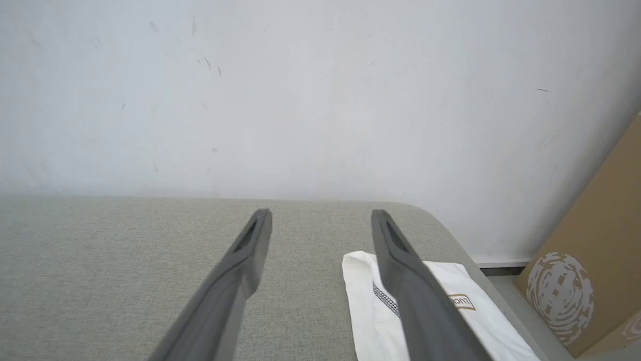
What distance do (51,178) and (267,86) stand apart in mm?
500

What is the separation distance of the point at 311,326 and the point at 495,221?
0.675 m

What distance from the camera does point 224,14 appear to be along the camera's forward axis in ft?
1.353

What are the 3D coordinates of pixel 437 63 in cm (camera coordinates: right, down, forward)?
(21.7, -21.8, 48.2)

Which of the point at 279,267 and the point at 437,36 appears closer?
the point at 279,267

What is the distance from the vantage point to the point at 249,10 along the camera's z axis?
0.413m

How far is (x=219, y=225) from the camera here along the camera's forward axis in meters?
0.381

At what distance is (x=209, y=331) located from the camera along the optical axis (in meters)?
0.061

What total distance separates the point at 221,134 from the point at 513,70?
23.18 inches

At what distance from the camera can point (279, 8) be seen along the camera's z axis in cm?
41.5

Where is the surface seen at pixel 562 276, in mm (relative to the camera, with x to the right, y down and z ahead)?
(626, 247, 644)

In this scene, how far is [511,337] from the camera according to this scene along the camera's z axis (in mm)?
253

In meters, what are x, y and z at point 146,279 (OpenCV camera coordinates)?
(-0.192, 0.109, 0.283)

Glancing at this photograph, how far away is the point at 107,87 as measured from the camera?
45.1 centimetres

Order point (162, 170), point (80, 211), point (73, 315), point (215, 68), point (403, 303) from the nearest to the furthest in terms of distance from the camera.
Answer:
1. point (403, 303)
2. point (73, 315)
3. point (80, 211)
4. point (215, 68)
5. point (162, 170)

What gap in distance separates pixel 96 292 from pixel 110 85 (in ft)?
1.201

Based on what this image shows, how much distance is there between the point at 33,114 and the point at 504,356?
0.788 meters

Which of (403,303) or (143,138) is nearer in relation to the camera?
(403,303)

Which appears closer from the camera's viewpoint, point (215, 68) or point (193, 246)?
point (193, 246)

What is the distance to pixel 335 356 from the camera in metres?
0.240

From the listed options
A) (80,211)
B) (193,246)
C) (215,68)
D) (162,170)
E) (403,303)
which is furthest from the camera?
(162,170)

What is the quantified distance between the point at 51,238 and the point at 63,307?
5.15 inches

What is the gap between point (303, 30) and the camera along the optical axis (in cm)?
43.5
